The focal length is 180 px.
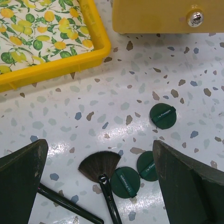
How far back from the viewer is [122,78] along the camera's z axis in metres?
0.370

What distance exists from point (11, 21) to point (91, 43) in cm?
15.3

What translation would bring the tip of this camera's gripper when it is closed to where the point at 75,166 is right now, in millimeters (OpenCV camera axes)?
(-54, 69, 168)

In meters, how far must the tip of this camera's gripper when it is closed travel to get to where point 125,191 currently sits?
0.193

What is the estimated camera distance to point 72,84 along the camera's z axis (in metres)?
0.358

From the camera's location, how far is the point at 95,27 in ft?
1.109

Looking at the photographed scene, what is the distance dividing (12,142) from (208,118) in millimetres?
374

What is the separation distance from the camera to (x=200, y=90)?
1.237 ft

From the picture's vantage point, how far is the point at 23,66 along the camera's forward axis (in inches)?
12.33

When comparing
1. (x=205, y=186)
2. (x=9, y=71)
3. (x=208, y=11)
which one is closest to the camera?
(x=205, y=186)

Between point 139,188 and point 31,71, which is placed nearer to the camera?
point 31,71

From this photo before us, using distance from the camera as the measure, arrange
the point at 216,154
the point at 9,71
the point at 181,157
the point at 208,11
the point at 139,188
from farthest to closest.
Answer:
1. the point at 216,154
2. the point at 139,188
3. the point at 9,71
4. the point at 208,11
5. the point at 181,157

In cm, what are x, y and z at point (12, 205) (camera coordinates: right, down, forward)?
(-5.2, 4.8, 9.2)

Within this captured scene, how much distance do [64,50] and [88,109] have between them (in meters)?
0.119

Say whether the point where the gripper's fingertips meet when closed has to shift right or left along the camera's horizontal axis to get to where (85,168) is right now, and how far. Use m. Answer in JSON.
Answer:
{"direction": "left", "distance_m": 0.036}

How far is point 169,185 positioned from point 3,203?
0.089m

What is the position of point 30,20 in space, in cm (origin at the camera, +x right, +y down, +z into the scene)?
(-16.0, -18.0, 35.6)

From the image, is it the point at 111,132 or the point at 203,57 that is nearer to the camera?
the point at 111,132

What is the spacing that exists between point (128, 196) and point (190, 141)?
0.155 m

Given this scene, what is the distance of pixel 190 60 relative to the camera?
0.396 metres

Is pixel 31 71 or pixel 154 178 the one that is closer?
pixel 31 71

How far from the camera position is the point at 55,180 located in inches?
12.08

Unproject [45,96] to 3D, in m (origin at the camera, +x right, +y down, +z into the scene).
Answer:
(-0.128, -0.030, 0.346)

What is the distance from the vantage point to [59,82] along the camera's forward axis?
14.04 inches

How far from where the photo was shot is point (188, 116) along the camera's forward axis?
35.9 centimetres

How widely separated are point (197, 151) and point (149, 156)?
0.096m

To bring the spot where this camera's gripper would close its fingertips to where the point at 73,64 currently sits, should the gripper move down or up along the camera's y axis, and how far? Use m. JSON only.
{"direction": "up", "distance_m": 0.107}
